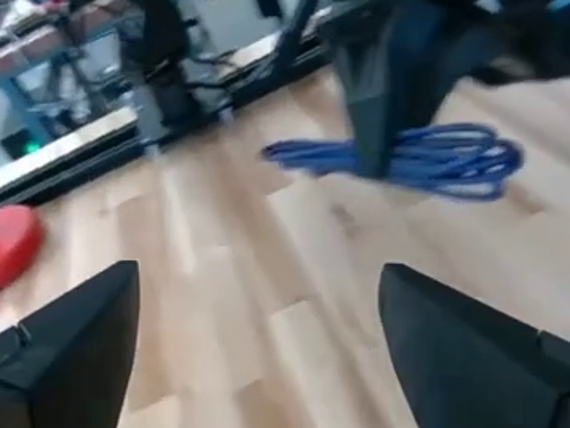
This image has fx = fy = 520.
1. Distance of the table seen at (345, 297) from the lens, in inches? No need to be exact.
The distance between the lens and the table seen at (345, 297) is 16 inches.
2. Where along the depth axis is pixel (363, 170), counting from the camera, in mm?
Relative to the camera, pixel (363, 170) sits at a depth of 247 millimetres.
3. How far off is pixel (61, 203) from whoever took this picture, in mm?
From the viewpoint of this photo, pixel (61, 203) is 669 millimetres away.
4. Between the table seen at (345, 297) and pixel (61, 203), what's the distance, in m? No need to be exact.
A straight line from the table seen at (345, 297) to pixel (61, 203) would be 0.44 metres long.
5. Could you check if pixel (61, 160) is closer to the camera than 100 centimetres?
yes
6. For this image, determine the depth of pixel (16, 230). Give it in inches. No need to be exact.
From the viewpoint of this photo, pixel (16, 230) is 23 inches away.
